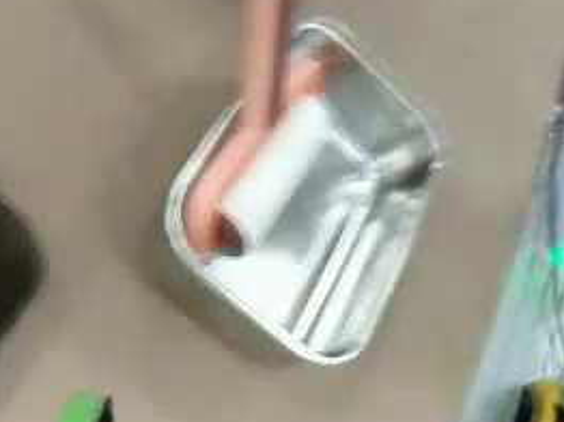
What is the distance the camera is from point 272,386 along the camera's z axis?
16.72 inches

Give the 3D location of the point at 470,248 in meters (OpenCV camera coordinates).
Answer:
(0.135, 0.027, 0.551)

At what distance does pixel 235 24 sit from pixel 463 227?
0.216m

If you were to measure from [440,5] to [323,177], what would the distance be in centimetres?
22.2

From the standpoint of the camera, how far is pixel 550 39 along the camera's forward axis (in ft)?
2.316

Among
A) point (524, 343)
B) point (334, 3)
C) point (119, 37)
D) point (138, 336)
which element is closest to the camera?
point (138, 336)

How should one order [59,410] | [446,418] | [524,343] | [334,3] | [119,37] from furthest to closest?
[524,343] > [334,3] > [446,418] > [119,37] > [59,410]

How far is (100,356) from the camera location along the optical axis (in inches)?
14.79

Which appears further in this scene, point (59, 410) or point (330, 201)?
point (330, 201)

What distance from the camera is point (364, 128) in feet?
1.636

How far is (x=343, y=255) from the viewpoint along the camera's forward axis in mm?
474

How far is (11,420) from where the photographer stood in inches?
13.42

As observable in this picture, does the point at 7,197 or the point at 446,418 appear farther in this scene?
the point at 446,418

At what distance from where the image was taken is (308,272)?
1.513ft

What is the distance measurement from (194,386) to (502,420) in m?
0.431

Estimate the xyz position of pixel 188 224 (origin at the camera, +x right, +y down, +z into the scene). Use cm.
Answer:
(-4.4, 0.7, 36.7)

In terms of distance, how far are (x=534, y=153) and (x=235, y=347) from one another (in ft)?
1.116

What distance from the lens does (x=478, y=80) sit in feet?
2.021

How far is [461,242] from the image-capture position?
0.547 meters

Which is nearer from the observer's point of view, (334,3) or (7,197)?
(7,197)

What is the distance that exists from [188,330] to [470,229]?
24.3cm

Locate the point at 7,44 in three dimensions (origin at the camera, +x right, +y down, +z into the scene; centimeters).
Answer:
(-14.8, -8.9, 39.7)

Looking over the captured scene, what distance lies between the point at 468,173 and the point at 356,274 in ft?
0.540
